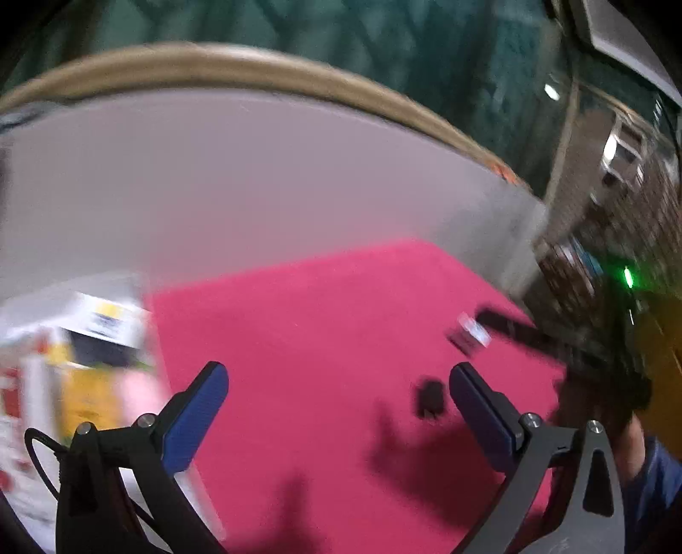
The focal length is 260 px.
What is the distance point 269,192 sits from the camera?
12.74 inches

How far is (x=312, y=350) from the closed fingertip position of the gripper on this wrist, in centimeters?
18.3

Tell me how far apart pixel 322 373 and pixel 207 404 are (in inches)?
8.16

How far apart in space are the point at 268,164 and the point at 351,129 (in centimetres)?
13.5

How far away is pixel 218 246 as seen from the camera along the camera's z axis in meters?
0.323

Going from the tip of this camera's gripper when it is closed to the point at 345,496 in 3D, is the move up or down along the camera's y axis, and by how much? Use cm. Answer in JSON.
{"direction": "down", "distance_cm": 15.1}

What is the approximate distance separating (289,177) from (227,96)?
14.1 centimetres

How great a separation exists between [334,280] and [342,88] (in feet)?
1.016

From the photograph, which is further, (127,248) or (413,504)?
(127,248)

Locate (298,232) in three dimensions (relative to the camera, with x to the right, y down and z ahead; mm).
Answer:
(-61, -86, 395)

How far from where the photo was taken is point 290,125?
27.9 cm

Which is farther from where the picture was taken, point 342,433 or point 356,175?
point 356,175

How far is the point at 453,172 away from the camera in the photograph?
548mm

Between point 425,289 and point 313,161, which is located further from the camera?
point 425,289

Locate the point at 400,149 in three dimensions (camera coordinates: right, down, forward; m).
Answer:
(0.109, -0.243, 0.410)

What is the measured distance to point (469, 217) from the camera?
2.463ft

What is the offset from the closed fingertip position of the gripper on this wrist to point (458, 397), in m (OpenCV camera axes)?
(0.053, 0.014, -0.030)

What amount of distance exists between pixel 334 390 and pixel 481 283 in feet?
1.510

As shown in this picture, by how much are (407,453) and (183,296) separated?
1.100ft

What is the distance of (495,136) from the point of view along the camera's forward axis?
0.996m

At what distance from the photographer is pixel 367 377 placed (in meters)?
0.296

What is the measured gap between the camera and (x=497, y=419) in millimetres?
70

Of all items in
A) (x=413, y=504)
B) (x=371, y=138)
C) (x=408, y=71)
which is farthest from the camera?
(x=408, y=71)

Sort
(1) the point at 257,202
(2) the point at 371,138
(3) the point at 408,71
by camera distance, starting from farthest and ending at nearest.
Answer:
(3) the point at 408,71 → (2) the point at 371,138 → (1) the point at 257,202

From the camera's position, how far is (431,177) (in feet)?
1.668

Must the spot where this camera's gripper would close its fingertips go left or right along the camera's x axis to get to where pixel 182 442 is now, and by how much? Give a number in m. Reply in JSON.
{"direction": "left", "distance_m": 0.052}

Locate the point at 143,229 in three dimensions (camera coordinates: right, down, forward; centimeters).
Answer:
(-22.8, -6.8, 24.2)
